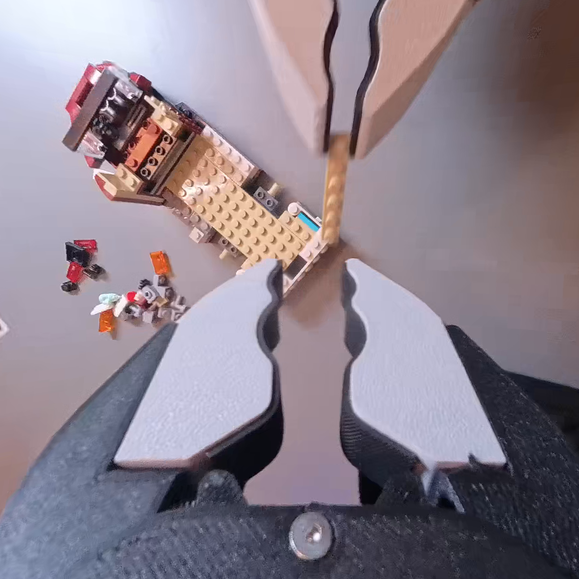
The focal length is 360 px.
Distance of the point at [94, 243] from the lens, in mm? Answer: Looks like 285 millimetres.
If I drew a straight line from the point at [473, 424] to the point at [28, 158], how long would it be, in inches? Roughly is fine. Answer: Somewhere around 13 inches.
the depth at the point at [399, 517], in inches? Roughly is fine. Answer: About 2 inches from the camera.
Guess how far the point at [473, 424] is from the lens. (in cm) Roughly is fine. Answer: 7 centimetres.
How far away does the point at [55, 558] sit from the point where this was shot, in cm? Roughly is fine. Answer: Around 5 centimetres.
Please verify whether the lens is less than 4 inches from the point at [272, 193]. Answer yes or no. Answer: no
